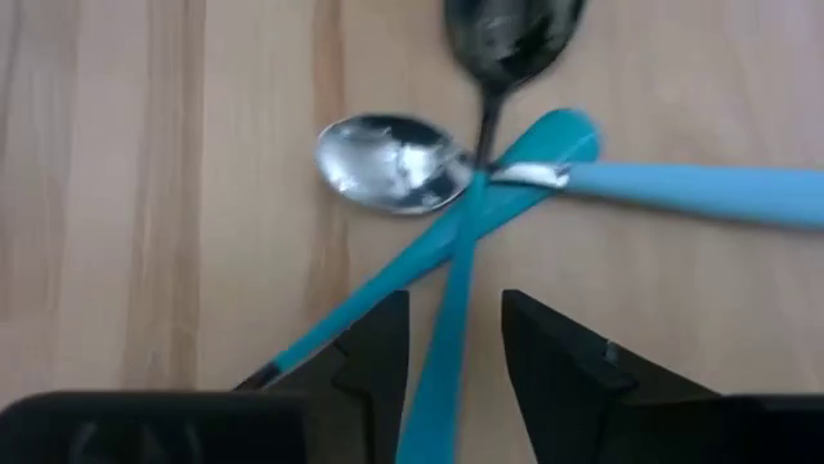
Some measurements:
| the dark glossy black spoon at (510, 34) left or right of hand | Right. |
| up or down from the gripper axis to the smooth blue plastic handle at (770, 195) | Up. |
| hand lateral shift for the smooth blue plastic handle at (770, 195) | Right by 8.3cm. |
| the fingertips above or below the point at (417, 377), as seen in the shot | Above. |
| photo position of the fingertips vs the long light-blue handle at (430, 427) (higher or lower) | Higher. |
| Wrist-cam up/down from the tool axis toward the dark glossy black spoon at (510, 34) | Up. |
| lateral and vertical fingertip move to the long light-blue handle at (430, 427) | Left by 0.6cm, then down by 3.2cm. |
